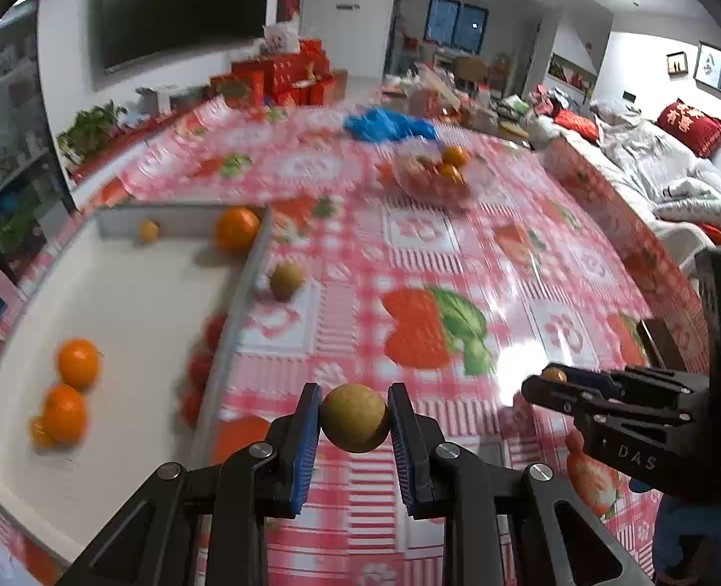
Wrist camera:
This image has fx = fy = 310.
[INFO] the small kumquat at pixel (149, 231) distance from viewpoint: 9.5 inches
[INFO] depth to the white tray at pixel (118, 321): 7.4 inches
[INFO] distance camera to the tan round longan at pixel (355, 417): 4.0 inches
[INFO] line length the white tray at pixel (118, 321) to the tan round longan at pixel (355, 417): 8.3 inches
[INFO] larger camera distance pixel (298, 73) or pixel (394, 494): Pixel (298, 73)
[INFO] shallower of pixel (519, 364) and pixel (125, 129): Pixel (519, 364)
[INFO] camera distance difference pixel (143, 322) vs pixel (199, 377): 1.5 inches
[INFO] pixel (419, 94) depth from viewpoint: 37.8 inches
